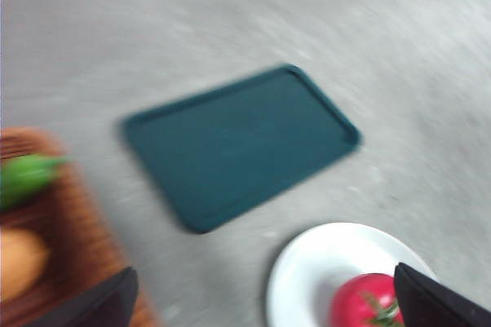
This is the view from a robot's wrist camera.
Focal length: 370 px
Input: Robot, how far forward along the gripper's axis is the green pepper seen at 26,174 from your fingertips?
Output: The green pepper seen at 26,174 is 16.1 centimeters ahead.
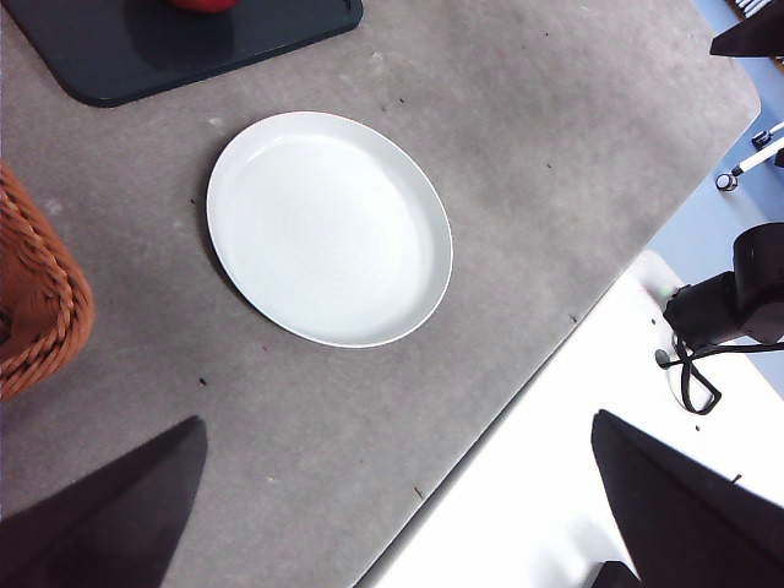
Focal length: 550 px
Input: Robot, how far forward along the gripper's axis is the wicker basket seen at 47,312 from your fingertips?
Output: The wicker basket seen at 47,312 is 14.2 centimeters ahead.
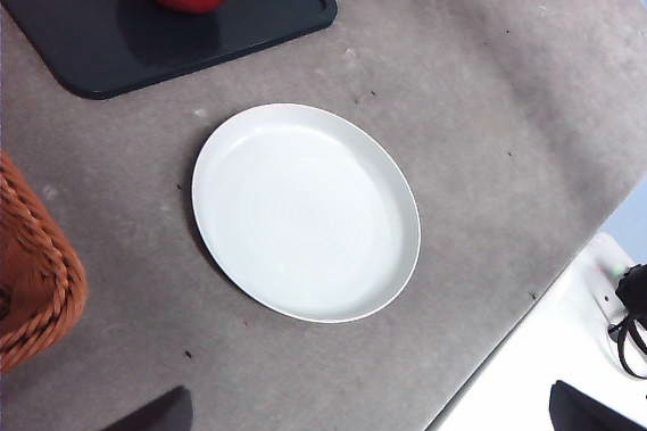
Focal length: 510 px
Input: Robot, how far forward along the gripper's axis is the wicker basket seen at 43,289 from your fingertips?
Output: The wicker basket seen at 43,289 is 14.2 centimeters ahead.
